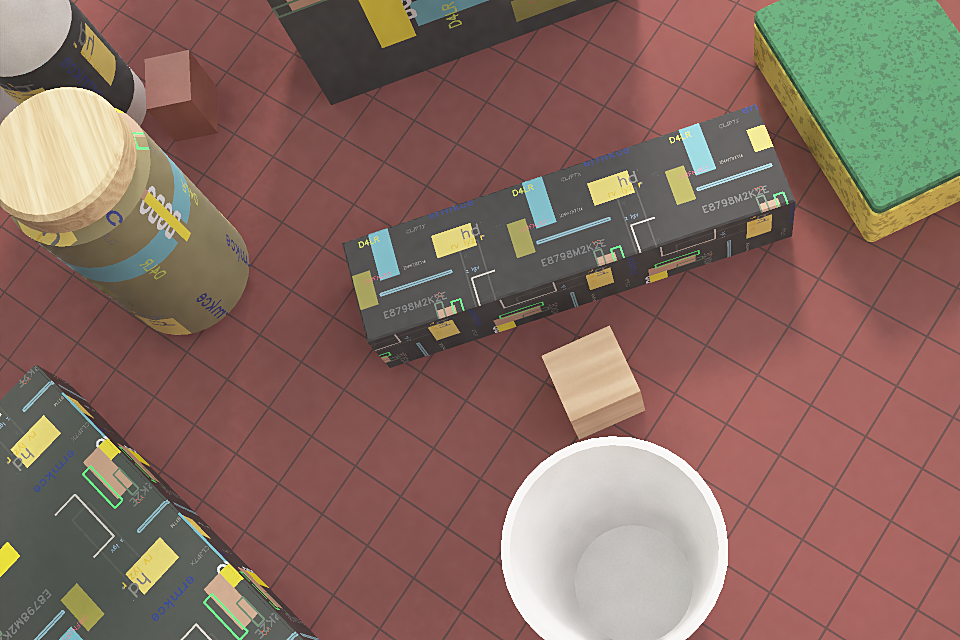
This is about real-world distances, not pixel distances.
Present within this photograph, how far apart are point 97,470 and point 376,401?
122 millimetres

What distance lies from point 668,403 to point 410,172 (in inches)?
6.44

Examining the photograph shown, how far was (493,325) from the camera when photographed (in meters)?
0.556

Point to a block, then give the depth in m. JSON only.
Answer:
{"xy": [181, 96], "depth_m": 0.598}

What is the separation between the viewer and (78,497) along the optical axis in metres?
0.544

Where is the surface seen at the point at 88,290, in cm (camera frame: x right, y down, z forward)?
(-18.6, -1.4, 61.2)

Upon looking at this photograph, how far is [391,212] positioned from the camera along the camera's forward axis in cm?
59.6

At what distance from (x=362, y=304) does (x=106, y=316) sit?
14.2cm

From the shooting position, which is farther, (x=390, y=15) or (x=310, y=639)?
(x=390, y=15)

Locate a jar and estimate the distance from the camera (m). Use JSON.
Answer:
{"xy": [119, 211], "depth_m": 0.486}

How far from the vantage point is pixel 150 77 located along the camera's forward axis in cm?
60.4

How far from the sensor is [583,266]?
52.8 cm

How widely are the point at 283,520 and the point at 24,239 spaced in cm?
20.0

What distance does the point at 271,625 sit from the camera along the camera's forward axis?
20.10 inches

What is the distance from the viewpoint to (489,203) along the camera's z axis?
21.45 inches

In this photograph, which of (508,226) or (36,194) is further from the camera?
(508,226)

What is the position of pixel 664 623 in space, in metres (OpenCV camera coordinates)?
(0.073, 0.120, 0.510)

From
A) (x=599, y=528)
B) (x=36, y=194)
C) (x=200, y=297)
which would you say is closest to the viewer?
(x=36, y=194)

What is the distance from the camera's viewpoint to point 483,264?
53.6 cm
